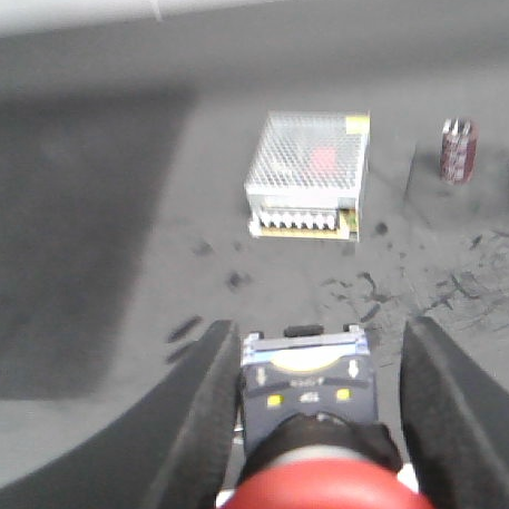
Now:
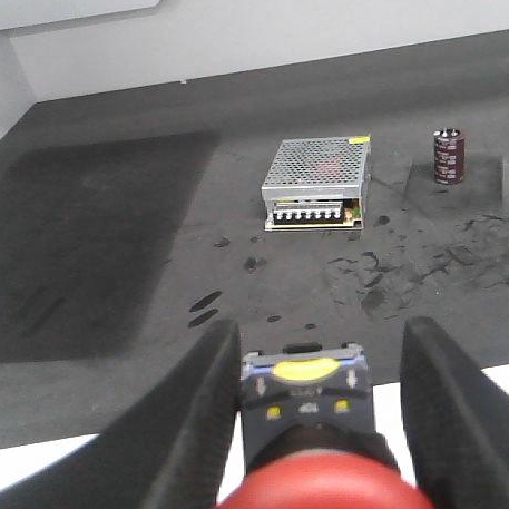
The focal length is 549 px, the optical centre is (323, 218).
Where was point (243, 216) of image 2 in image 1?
[225, 214]
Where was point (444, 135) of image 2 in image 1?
[455, 132]
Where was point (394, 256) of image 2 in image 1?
[393, 281]
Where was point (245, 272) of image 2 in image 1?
[228, 292]
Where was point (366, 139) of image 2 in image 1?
[365, 122]
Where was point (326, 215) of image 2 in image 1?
[319, 225]
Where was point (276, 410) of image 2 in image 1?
moved
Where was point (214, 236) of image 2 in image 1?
[193, 240]
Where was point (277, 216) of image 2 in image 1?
[265, 223]
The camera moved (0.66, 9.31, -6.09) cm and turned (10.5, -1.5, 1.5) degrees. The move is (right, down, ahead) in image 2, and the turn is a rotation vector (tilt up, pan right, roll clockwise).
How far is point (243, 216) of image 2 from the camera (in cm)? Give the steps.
Match in image 1: (225, 214)
Lens distortion: small
Without the rotation = (225, 214) rotated by (-10.5, 1.5, -1.5) degrees = (240, 318)
Parallax in y = 318 - 216 = 102 px
Pixels from centre = 318 - 218 = 100 px
Depth = (focal length * move down - pixels from centre * move ahead) / parallax = (549 * 9.31 - 100 * (-6.09)) / 102 = (5111.19 - (-609)) / 102 = 5720.19 / 102 = 56.1 cm
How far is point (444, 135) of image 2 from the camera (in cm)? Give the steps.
Match in image 1: (455, 132)
Lens distortion: small
Without the rotation = (455, 132) rotated by (-10.5, 1.5, -1.5) degrees = (468, 229)
Parallax in y = 229 - 135 = 94 px
Pixels from centre = 229 - 218 = 11 px
Depth = (focal length * move down - pixels from centre * move ahead) / parallax = (549 * 9.31 - 11 * (-6.09)) / 94 = (5111.19 - (-66.99)) / 94 = 5178.18 / 94 = 55.1 cm
